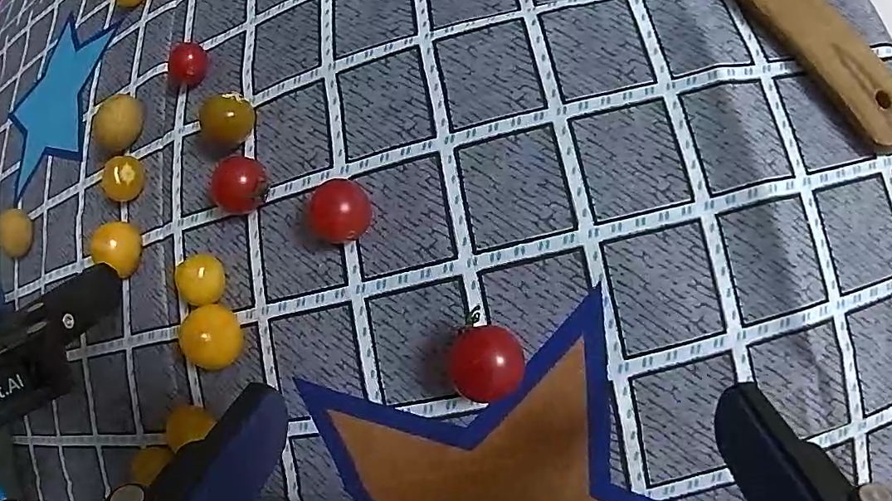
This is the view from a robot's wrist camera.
From the image, the width of the red cherry tomato at pixel x=485, y=359 is estimated at 2.2 centimeters.
The camera depth at the long wooden strip at pixel x=812, y=30 is 15.0 centimeters.
The straight-line distance between the red cherry tomato at pixel x=485, y=359 and the long wooden strip at pixel x=812, y=30 is 16.2 centimeters.
